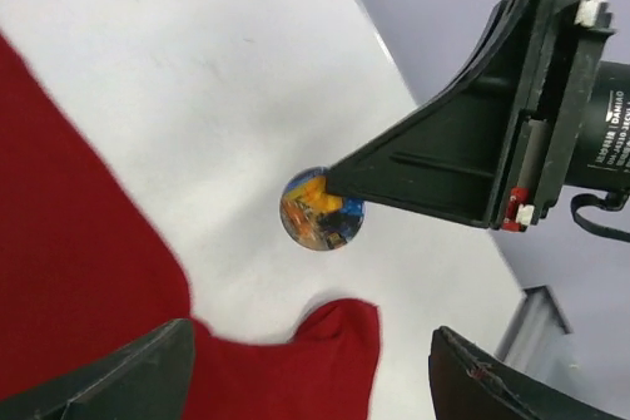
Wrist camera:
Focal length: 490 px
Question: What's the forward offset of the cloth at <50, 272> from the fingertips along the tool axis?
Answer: 4.6 inches

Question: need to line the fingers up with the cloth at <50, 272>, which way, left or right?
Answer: left

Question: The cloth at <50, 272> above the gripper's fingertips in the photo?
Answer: yes

